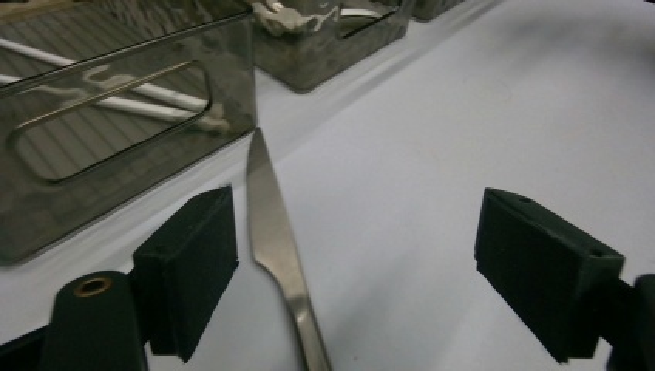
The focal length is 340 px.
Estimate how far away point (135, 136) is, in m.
0.21
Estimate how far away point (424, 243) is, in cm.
18.0
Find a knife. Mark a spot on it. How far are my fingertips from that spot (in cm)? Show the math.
Where the fingertips would meet: at (356, 208), depth ≈ 11.4 cm
Knife: at (275, 231), depth ≈ 17.5 cm
Forward = object depth - fingertip depth = 17.5 - 11.4 = 6.1 cm
Right of the fingertips ≈ -3.7 cm
Down from the fingertips ≈ 1.6 cm
Distance = sqrt(forward^2 + right^2 + down^2) = sqrt(6.1^2 + (-3.7)^2 + 1.6^2) = 7.3 cm
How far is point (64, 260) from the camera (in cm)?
15.7
